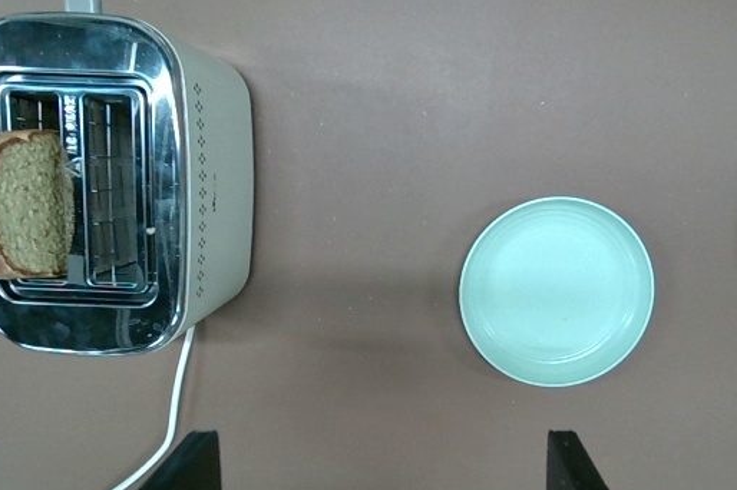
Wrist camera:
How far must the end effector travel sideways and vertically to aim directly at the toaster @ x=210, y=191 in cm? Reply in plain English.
16.0 cm to the left and 7.1 cm up to line up with the toaster @ x=210, y=191.
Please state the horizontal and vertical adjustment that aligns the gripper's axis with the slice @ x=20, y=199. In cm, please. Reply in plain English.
Aligning the claw with the slice @ x=20, y=199 in the gripper frame takes 26.3 cm to the left and 6.6 cm up.
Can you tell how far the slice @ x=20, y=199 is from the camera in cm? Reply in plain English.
Its depth is about 37.6 cm.
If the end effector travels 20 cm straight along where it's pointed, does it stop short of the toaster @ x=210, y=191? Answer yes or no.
Yes
